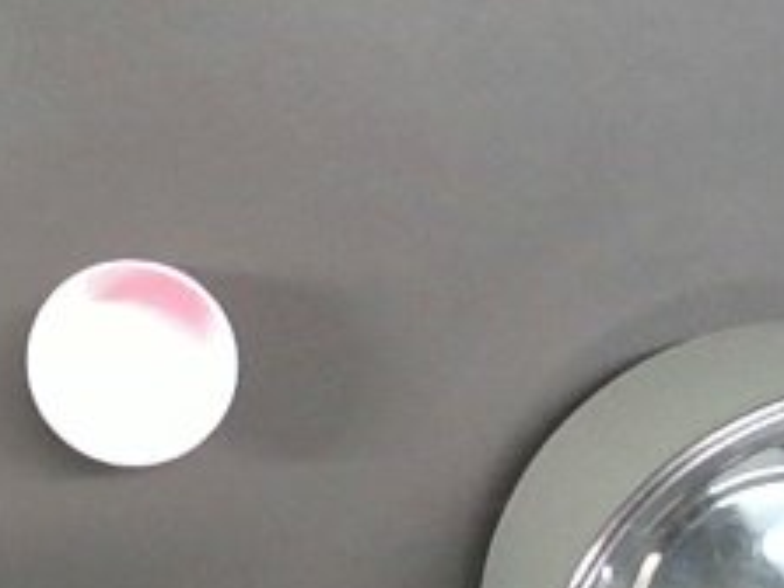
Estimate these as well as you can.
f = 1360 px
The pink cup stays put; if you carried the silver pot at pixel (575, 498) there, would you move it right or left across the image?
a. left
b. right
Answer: a
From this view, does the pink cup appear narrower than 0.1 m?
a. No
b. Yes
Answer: b
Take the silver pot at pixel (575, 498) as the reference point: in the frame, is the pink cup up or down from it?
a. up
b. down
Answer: a
